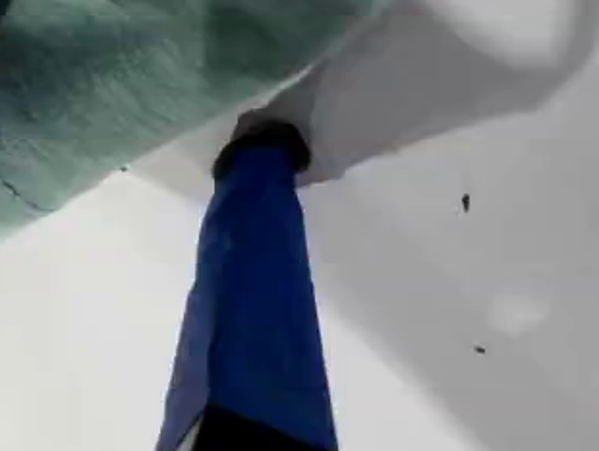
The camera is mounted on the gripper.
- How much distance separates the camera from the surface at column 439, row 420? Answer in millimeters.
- Estimated at 173 millimeters.
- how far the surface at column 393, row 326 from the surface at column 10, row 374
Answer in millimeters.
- It comes to 94 millimeters.
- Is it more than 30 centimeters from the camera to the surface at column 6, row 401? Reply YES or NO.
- NO
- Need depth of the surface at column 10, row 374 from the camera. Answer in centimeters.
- The camera is 20.8 centimeters from the surface at column 10, row 374.
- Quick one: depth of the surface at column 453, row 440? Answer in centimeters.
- Close to 17.5 centimeters.
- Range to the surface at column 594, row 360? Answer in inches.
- I'd estimate 6.1 inches.
